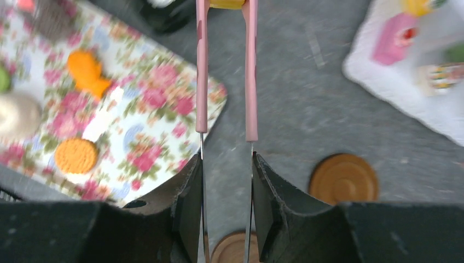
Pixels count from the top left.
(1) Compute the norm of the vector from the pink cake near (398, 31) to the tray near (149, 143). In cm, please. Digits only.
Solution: 38.1
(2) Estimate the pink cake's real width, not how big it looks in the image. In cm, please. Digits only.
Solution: 4.4
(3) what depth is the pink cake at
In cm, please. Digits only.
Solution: 33.2
